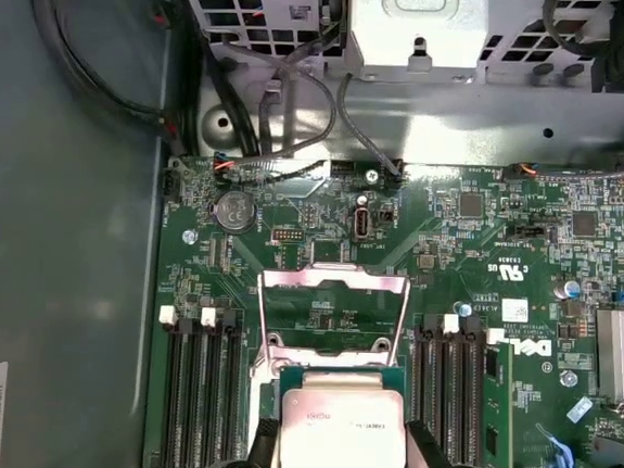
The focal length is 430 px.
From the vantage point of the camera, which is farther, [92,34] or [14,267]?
[92,34]

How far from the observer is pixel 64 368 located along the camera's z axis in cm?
14.9

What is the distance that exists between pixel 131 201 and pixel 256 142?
0.080 metres

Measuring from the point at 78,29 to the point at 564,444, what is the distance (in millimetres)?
277

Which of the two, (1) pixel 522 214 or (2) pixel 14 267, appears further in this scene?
(1) pixel 522 214

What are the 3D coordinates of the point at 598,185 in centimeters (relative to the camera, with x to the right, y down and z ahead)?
(15.0, -2.5, 22.5)

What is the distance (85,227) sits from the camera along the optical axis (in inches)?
6.30

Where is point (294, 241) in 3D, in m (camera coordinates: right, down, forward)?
(-0.009, 0.004, 0.224)

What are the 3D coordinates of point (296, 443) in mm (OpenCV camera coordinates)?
(-5, 71, 142)

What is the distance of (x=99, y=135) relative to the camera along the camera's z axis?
16.8 cm

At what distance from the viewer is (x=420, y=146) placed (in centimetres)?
24.4

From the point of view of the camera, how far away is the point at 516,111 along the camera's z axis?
24.5 centimetres

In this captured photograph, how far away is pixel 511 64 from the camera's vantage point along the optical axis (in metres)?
0.243

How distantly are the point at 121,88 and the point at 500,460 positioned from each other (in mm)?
231

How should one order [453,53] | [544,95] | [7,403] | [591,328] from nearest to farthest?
[7,403] < [453,53] < [591,328] < [544,95]

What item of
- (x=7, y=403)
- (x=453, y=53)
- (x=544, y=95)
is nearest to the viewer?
(x=7, y=403)

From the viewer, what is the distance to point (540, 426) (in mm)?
209

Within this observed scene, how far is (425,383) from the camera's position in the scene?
0.688 feet

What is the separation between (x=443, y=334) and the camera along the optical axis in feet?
0.670

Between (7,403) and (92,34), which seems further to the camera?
(92,34)

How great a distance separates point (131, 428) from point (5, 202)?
134 millimetres

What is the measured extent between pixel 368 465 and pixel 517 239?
5.51 inches

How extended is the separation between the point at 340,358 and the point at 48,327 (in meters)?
0.126
